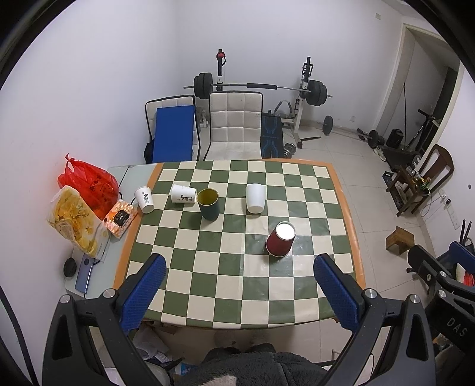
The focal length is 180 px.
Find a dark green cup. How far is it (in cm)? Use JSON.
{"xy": [207, 199], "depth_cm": 61.0}
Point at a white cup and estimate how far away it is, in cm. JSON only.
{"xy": [254, 191], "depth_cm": 64.1}
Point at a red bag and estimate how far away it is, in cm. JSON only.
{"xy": [96, 185], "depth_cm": 57.3}
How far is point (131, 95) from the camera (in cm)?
92.1
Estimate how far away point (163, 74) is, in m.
1.305
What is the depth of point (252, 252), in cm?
57.8
